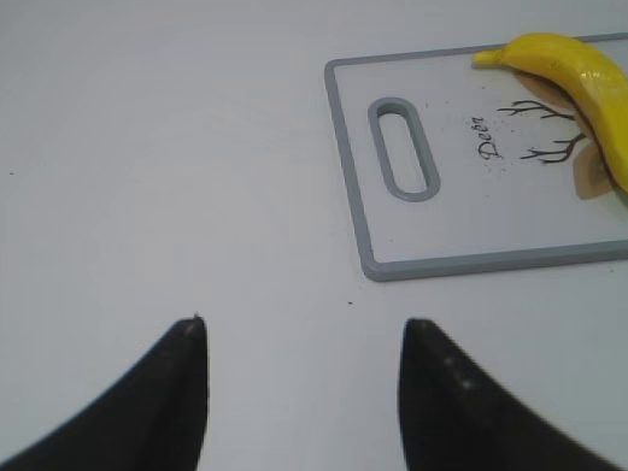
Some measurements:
**Question:** Does the camera see pixel 77,371 from a shorter distance than pixel 435,59?
**Answer:** Yes

**Question:** In terms of distance from the camera, does pixel 22,412 exceed pixel 367,253?
**Answer:** No

**Question:** What's the distance from my viewpoint to pixel 299,281? Reply in plain English.
**Answer:** Around 392 mm.

**Question:** What's the depth to pixel 476,212? Reply in plain English.
**Answer:** 415 mm from the camera.

**Question:** Along the viewing direction, how far away is pixel 83,336? Reply in plain English.
**Answer:** About 369 mm from the camera.

